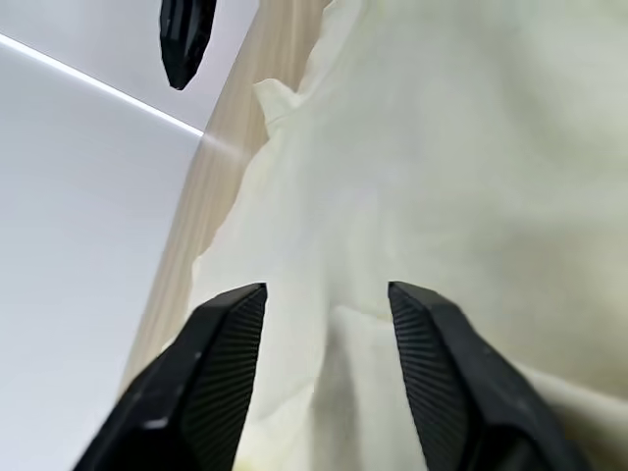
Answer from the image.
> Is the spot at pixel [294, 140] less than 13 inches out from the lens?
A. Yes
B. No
A
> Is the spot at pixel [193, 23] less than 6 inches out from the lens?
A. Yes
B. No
B
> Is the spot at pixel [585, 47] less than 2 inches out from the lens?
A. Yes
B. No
B
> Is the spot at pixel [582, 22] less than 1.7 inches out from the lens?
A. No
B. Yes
A
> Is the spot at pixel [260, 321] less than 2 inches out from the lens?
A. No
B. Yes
A
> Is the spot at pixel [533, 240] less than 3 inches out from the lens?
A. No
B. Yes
A
